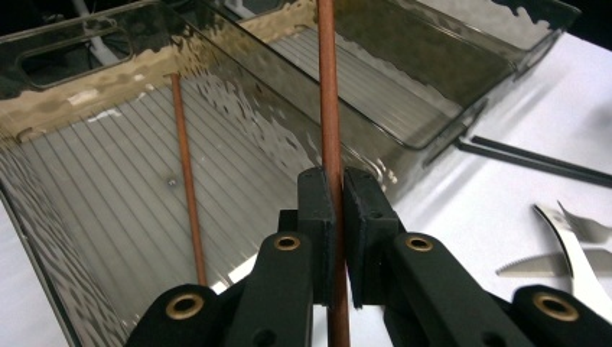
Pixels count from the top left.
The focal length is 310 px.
What's the distance from my viewpoint to the point at 316,68, in centimeters? Just the number.
=> 35.7
Distance of the point at 35,91 from camera < 14 cm? (Y/N)
=> N.
How far back from the lens is the point at 81,286, in centimeters? Just the number.
=> 16.6
When you look at this photo, can you tell me which of the two, the point at 186,224 or the point at 570,117, is positioned farther away from the camera that took it?
=> point at 570,117
I need to know which of the point at 77,123 and the point at 374,146 is farther from the camera.
=> point at 77,123
Now find how far the point at 570,117 is from the point at 35,91. Report lengths in centimeters. Just the number.
=> 52.6
Tell me how far it is between the point at 77,123 and the point at 81,286. Report lengths in centimeters. Just the number.
=> 17.4
